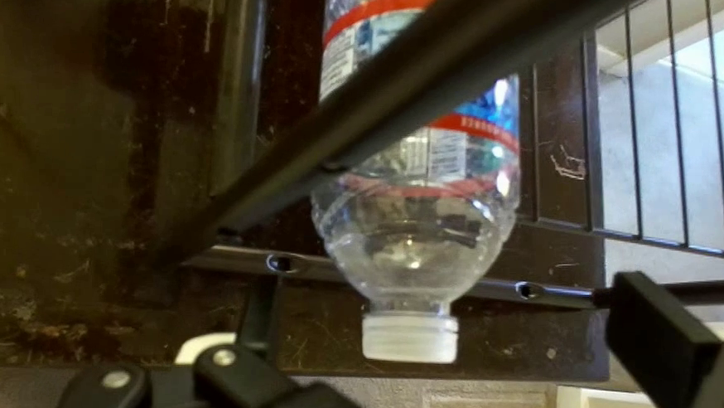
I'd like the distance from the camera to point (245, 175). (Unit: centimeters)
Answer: 15.7
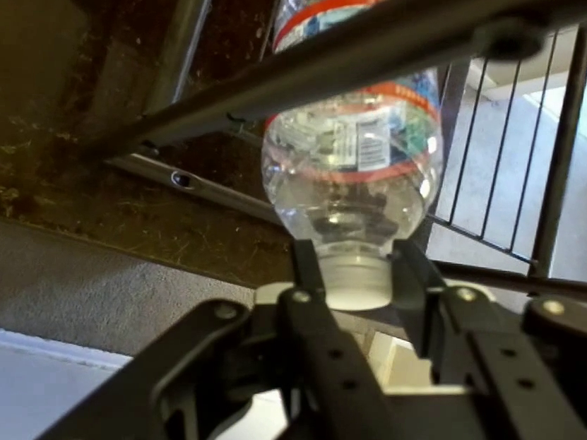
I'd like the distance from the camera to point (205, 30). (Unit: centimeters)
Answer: 39.2
